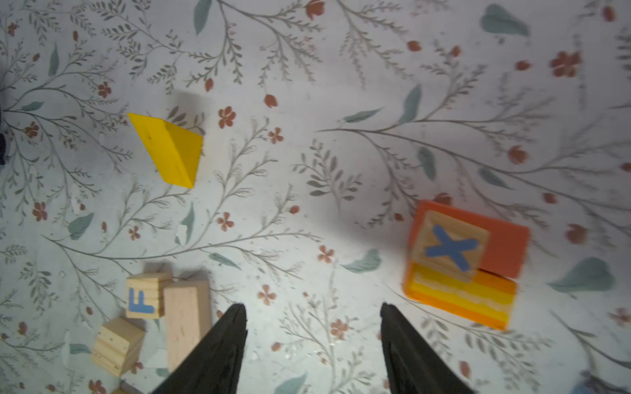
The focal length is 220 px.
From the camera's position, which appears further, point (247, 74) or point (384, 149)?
point (247, 74)

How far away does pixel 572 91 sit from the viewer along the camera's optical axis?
13.9cm

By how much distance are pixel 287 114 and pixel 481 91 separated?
13.6 cm

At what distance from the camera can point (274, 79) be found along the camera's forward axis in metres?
0.175

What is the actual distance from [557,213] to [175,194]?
0.900ft

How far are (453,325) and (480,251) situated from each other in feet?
0.198

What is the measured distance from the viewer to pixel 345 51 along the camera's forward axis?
0.166 metres

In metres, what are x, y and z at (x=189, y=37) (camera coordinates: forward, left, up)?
(0.190, 0.107, 0.125)

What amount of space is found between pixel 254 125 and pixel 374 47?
0.346ft

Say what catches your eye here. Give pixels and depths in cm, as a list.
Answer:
- orange block (505, 245): 12.8 cm
- orange-yellow cylinder (461, 299): 13.2 cm

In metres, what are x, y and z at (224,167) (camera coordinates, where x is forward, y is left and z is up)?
(0.180, 0.072, 0.019)

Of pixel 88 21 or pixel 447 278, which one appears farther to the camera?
pixel 88 21

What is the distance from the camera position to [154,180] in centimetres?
19.1

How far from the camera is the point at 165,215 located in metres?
0.188

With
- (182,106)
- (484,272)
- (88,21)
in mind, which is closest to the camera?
(484,272)

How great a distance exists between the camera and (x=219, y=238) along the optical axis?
178mm

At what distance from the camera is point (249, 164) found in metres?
0.176

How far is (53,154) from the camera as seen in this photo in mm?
212
